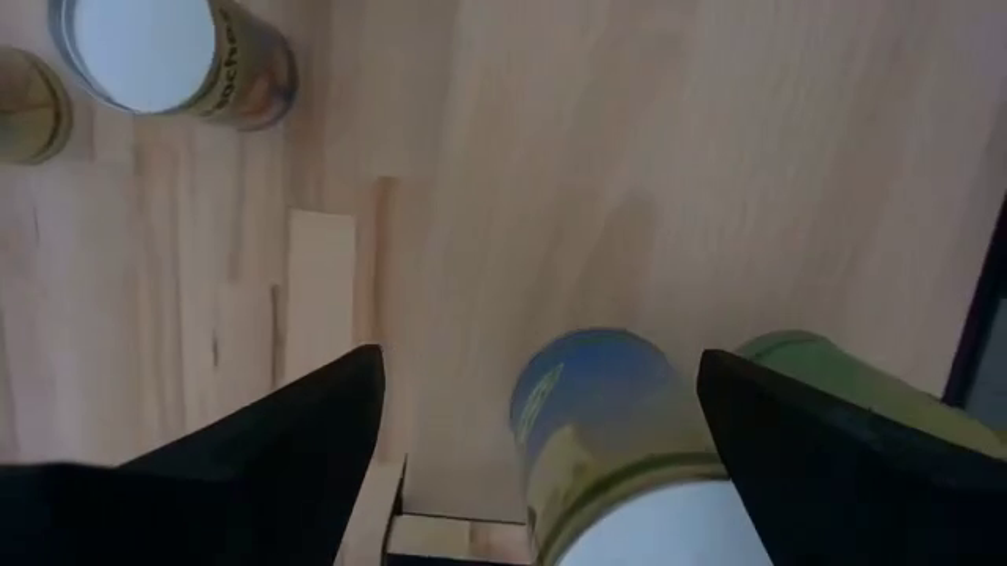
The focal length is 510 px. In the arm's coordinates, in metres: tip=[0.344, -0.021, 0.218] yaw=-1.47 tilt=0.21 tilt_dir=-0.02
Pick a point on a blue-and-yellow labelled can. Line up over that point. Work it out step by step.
Blue-and-yellow labelled can: at (606, 441)
Where the gripper would land: (529, 307)
Error right in the image: about 0.015 m
Error up in the image: about -0.023 m
Image right, in the arm's axes = (cos(yaw), sin(yaw)) = (cos(-1.47), sin(-1.47)) = (0.101, -0.995)
Image up, in the arm's axes = (-sin(yaw), cos(yaw)) = (0.995, 0.101)
Move = error right * image right + error up * image up = 0.015 * (0.101, -0.995) + (-0.023) * (0.995, 0.101) = (-0.021, -0.017) m
New position = tip + move = (0.344, -0.021) + (-0.021, -0.017) = (0.323, -0.038) m
Distance to move = sqrt((-0.021)^2 + (-0.017)^2) = 0.027 m
Lined up before moving (within 0.02 m)? 0.027 >= 0.02, so no
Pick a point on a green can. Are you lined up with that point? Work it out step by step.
Green can: at (803, 362)
Where the gripper would land: (529, 307)
Error right in the image: about 0.092 m
Error up in the image: about -0.015 m
Image right, in the arm's axes = (cos(yaw), sin(yaw)) = (cos(-1.47), sin(-1.47)) = (0.101, -0.995)
Image up, in the arm's axes = (-sin(yaw), cos(yaw)) = (0.995, 0.101)
Move = error right * image right + error up * image up = 0.092 * (0.101, -0.995) + (-0.015) * (0.995, 0.101) = (-0.006, -0.093) m
New position = tip + move = (0.344, -0.021) + (-0.006, -0.093) = (0.338, -0.114) m
Distance to move = sqrt((-0.006)^2 + (-0.093)^2) = 0.093 m
Lined up (within 0.02 m)? 0.093 >= 0.02, so no
